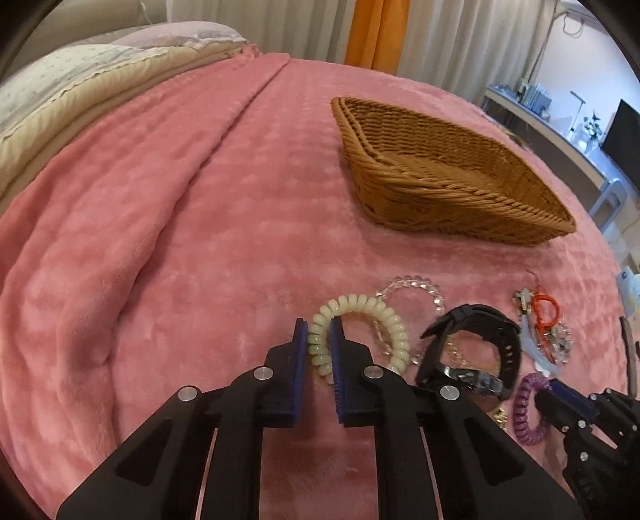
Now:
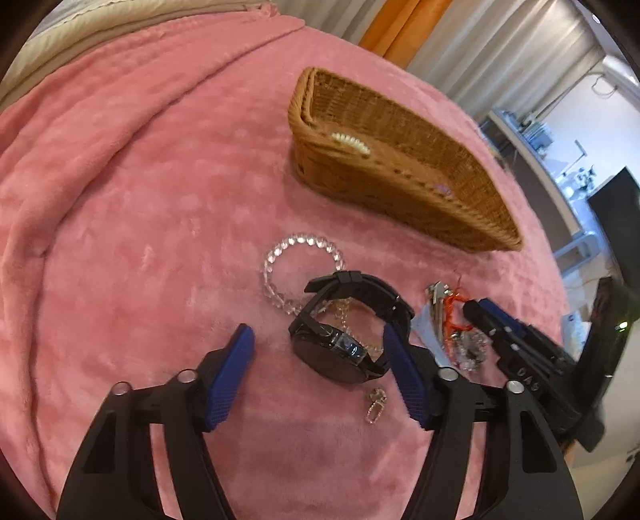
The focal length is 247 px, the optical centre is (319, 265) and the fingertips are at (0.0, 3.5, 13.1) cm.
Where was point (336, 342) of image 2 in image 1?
[477, 383]
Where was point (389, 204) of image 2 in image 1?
[461, 224]
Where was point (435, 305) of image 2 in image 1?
[526, 311]
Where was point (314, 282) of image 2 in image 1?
[431, 328]
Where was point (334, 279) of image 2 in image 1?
[450, 319]
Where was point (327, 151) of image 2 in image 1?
[410, 187]
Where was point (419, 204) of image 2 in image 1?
[489, 217]
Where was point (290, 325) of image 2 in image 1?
[416, 376]
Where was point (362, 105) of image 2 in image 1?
[395, 125]
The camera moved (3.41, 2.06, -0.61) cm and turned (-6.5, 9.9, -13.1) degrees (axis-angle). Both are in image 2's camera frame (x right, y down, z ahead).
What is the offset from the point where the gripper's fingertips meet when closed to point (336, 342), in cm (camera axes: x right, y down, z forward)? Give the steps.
Same point in image 1: (477, 383)
Lens distortion: too large to triangulate
Depth ~ 10.9 cm
Right of the camera = (x - centre x) * depth / focal length = (336 - 319) * 10.9 / 247 = 0.8 cm
Down from the camera = (y - centre y) * depth / focal length = (342 - 265) * 10.9 / 247 = 3.4 cm
Offset = (right, down, depth) - fingertips = (0.8, 3.4, 10.9) - (0.0, 3.5, 13.1) = (0.8, -0.1, -2.2) cm
Would the fingertips close on that exact spot? yes
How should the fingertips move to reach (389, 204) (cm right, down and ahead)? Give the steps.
Same point in image 1: (461, 224)
Lens distortion: too large to triangulate
Depth ~ 19.5 cm
Right of the camera ~ 5.7 cm
Down from the camera ~ -5.0 cm
Offset = (right, down, depth) - fingertips = (5.7, -5.0, 19.5) - (0.0, 3.5, 13.1) = (5.7, -8.5, 6.4) cm
Would the fingertips close on that exact spot? no
